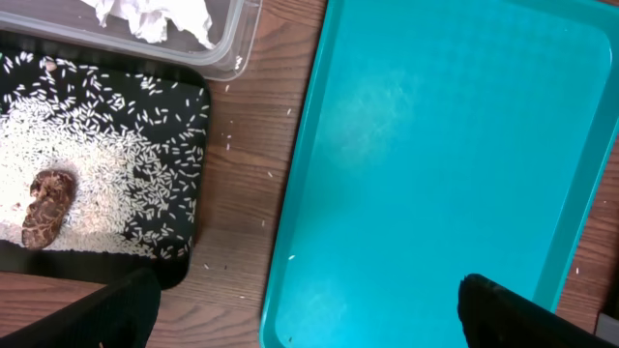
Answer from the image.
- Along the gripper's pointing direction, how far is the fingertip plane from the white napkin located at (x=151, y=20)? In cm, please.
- 20.0 centimetres
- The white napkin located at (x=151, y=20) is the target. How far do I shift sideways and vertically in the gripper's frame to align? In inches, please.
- 4.9 inches to the left / 2.9 inches up
